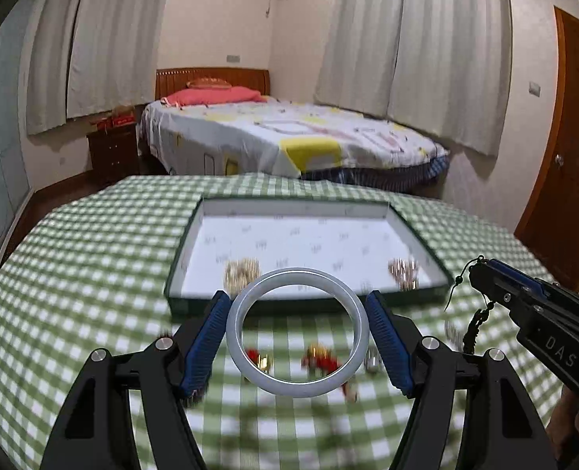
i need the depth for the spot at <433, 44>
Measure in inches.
42.4 inches
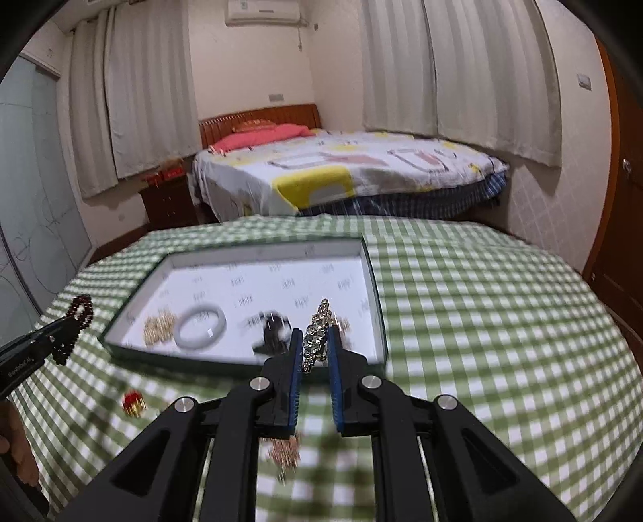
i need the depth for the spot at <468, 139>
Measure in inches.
46.0 inches
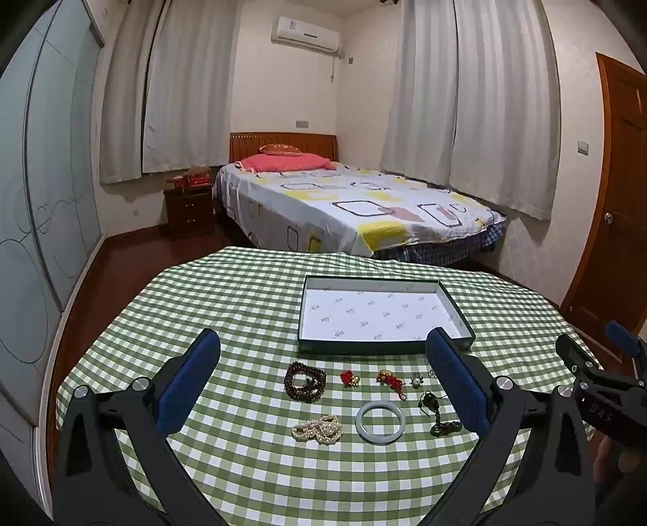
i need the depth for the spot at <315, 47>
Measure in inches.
85.7 inches
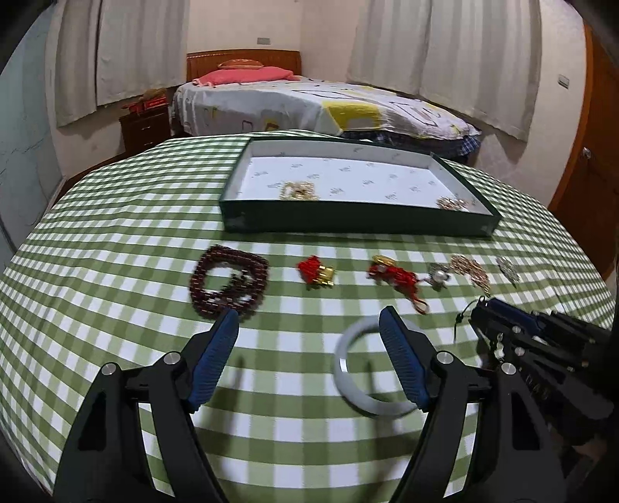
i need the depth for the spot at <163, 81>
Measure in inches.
58.3 inches
